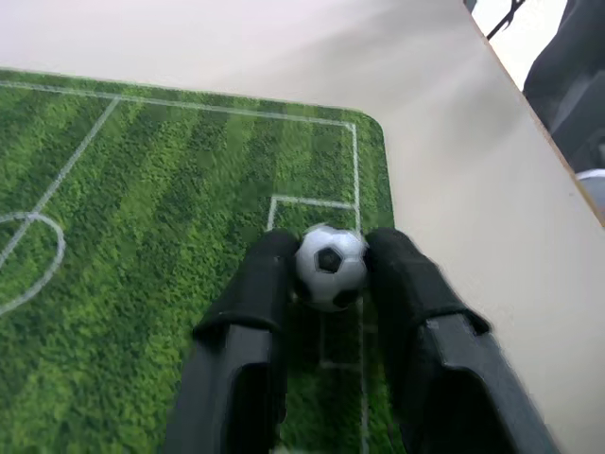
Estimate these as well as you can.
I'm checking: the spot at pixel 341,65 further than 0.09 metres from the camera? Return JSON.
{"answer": true}
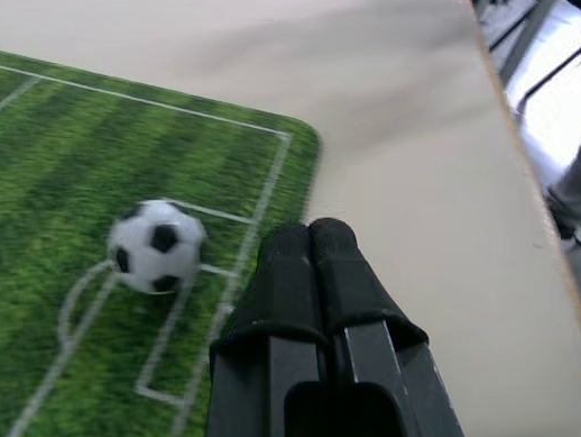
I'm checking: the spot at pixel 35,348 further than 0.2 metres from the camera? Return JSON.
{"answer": false}
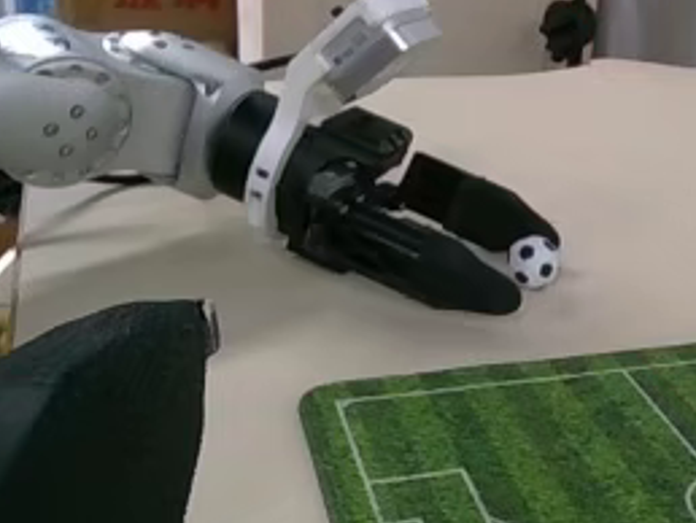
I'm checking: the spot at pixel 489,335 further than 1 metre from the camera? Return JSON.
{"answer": false}
